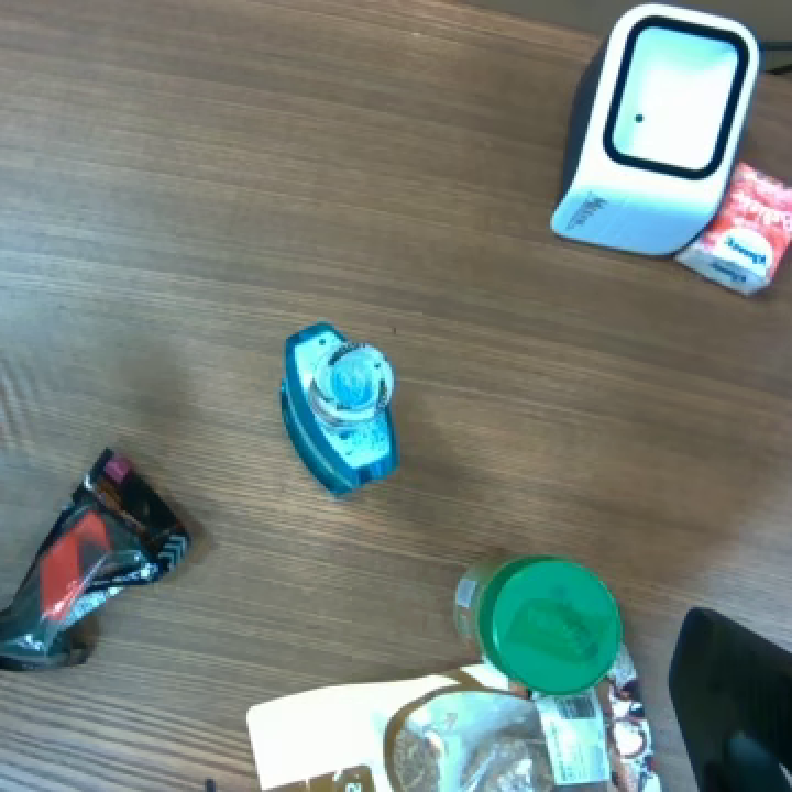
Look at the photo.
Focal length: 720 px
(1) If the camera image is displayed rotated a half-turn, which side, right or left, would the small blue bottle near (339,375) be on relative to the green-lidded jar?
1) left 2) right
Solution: 2)
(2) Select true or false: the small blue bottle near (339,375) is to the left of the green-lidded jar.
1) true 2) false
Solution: 1)
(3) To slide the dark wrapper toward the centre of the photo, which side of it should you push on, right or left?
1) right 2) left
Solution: 2)
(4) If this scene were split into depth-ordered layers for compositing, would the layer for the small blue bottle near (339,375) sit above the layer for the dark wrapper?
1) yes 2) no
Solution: 1)
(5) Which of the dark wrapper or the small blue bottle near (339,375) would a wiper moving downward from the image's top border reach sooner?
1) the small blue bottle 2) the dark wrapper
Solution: 1)
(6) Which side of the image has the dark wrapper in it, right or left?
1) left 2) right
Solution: 1)
